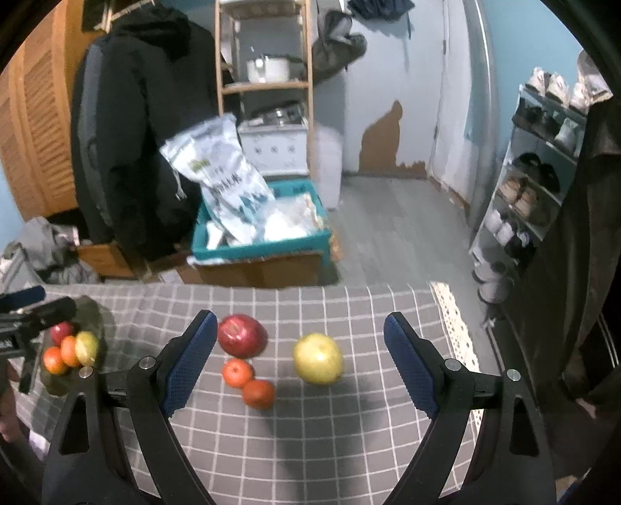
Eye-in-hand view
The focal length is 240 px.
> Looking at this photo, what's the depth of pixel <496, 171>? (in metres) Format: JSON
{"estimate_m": 0.944}
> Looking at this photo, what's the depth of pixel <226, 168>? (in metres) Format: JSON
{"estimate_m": 0.621}
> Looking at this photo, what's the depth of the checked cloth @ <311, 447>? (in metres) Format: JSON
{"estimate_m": 0.243}
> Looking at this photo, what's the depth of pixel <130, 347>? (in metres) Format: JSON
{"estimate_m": 0.321}
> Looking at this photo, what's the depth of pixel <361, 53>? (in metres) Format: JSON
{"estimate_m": 0.552}
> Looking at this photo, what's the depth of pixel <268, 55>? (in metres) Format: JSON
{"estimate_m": 0.589}
